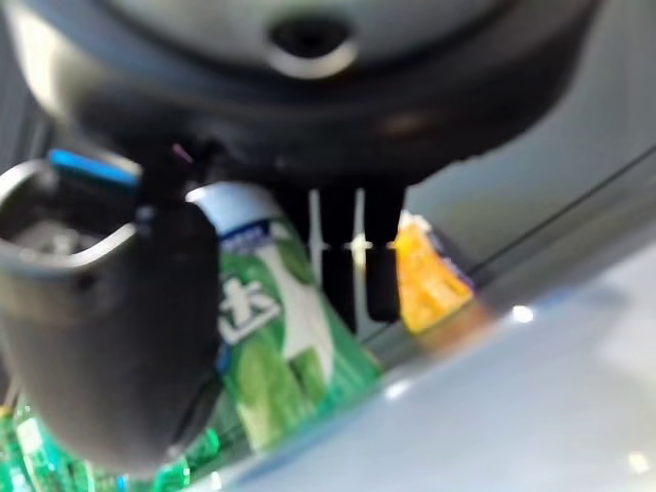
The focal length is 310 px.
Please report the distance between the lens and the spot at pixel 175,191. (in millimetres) 63 mm
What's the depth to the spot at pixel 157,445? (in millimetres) 64 mm
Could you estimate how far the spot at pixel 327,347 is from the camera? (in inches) 2.8 in
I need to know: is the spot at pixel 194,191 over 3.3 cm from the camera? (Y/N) Y
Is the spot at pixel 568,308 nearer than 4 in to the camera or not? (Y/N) Y
